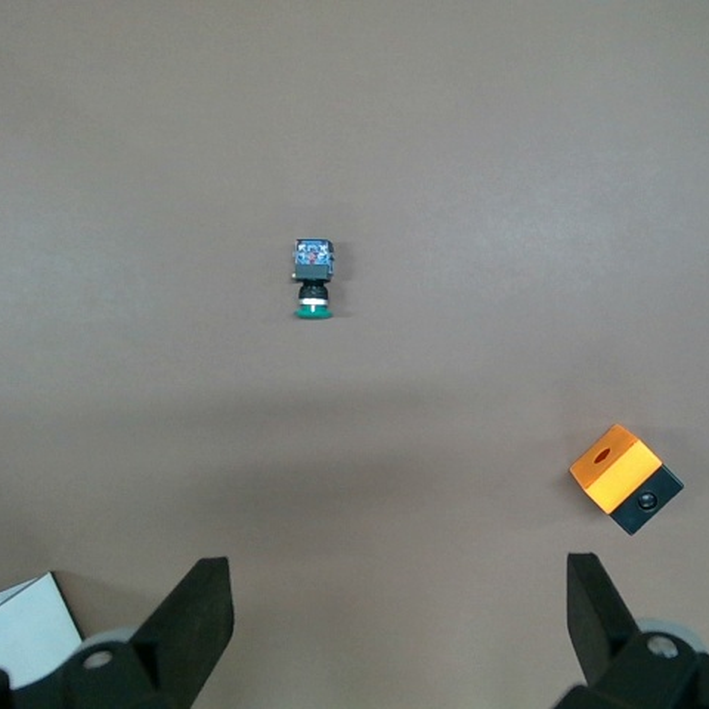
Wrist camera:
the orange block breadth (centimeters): 7.2
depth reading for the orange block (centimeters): 54.3
